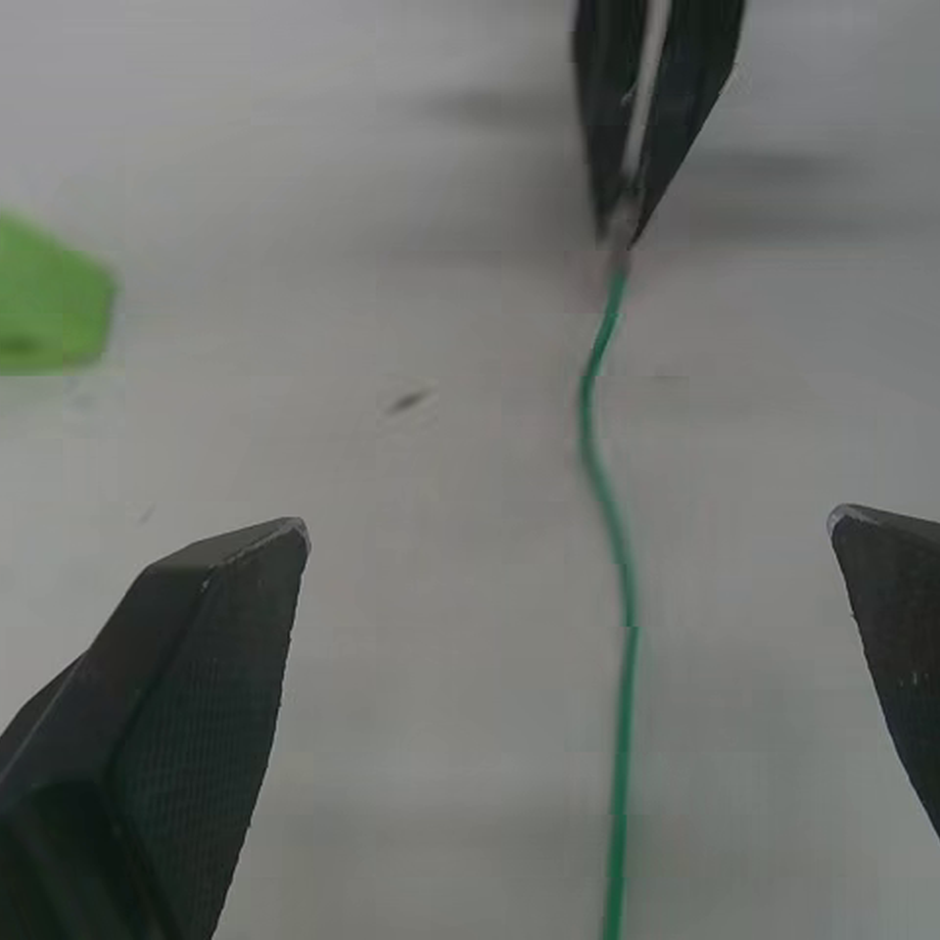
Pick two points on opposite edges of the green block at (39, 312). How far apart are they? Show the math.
Real span ≈ 3.5 cm
Endpoints: (27, 373), (54, 240)
Span in pixels = sqrt((54 - 27)^2 + (373 - 240)^2) = 136 px
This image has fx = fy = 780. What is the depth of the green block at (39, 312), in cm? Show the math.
Distance = focal length * real span / span in pixels = 780 * 3.5 / 136 = 20.1 cm
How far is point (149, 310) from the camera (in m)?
0.207
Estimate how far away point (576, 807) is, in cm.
13.4
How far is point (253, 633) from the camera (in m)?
0.082
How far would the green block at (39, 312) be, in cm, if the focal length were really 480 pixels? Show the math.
Distance = focal length * real span / span in pixels = 480 * 3.5 / 136 = 12.4 cm
